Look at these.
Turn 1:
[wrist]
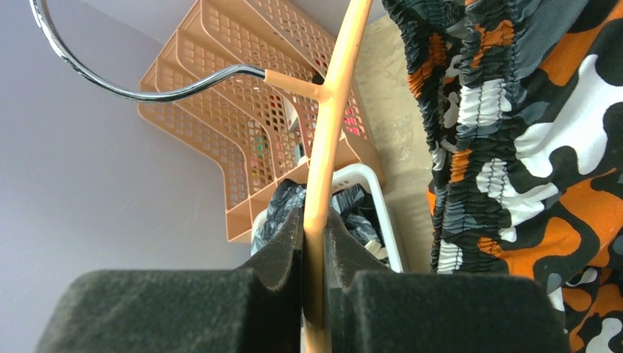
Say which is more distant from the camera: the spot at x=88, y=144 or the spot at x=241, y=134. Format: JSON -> {"value": "spot at x=241, y=134"}
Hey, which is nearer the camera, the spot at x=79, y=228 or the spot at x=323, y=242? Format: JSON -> {"value": "spot at x=323, y=242"}
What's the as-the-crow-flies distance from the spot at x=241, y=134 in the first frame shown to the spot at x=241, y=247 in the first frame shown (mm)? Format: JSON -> {"value_mm": 268}
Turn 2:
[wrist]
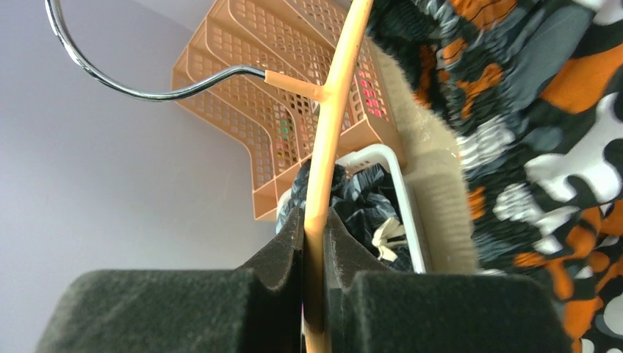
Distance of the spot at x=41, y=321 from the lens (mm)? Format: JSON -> {"value_mm": 487}
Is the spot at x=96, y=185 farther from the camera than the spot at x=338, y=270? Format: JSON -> {"value": true}
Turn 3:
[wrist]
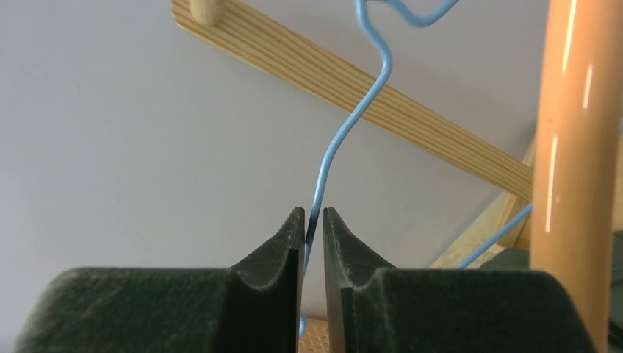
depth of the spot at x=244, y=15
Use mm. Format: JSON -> {"value_mm": 296}
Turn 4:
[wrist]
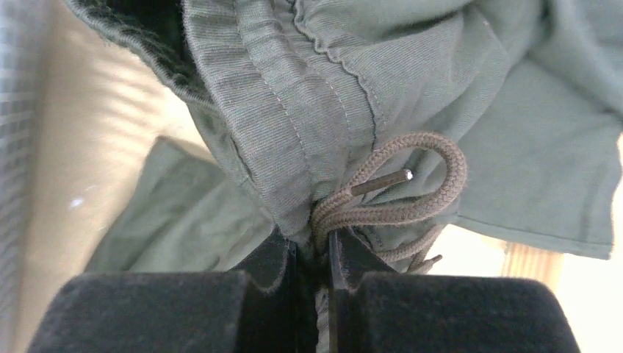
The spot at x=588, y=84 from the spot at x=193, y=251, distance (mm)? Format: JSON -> {"value_mm": 297}
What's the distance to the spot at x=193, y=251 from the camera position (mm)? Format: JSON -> {"value_mm": 213}
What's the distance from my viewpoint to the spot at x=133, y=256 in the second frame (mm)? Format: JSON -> {"value_mm": 585}
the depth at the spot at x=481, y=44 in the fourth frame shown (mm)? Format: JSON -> {"value_mm": 167}
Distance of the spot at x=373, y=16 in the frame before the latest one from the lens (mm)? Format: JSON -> {"value_mm": 370}
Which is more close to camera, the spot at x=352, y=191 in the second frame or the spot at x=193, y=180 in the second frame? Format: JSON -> {"value": "spot at x=352, y=191 in the second frame"}
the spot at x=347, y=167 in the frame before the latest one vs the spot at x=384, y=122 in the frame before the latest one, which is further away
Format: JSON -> {"value": "spot at x=347, y=167 in the frame before the latest one"}
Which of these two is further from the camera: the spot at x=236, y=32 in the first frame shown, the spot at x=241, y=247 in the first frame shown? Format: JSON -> {"value": "spot at x=241, y=247 in the first frame shown"}
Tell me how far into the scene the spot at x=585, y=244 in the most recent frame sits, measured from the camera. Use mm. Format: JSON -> {"value_mm": 245}
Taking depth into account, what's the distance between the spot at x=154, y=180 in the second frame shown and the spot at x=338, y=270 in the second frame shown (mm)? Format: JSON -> {"value_mm": 643}
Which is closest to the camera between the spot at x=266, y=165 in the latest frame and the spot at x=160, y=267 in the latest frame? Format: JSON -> {"value": "spot at x=266, y=165 in the latest frame"}
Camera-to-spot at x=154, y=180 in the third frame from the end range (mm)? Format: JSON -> {"value_mm": 628}
